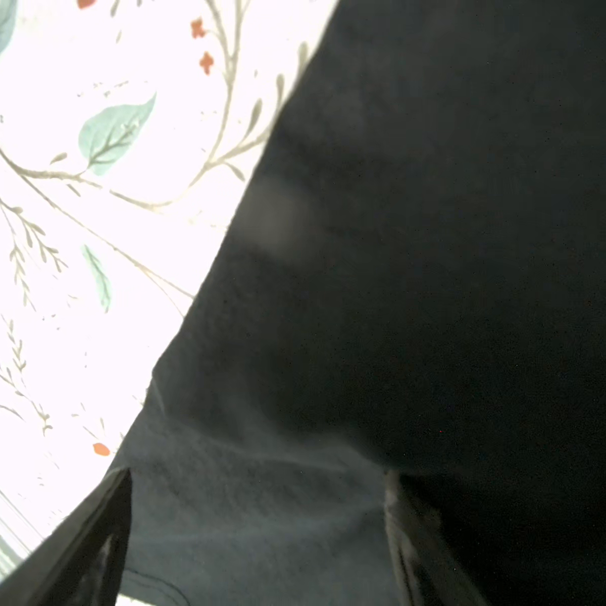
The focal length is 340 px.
How much should the claw move across and up or down to aim at the black t-shirt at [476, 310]? (Unit: cm) Count right and down as positive.
Answer: 4.5, -5.4
Depth of the black t-shirt from the viewer? (Unit: cm)
Answer: 6.9
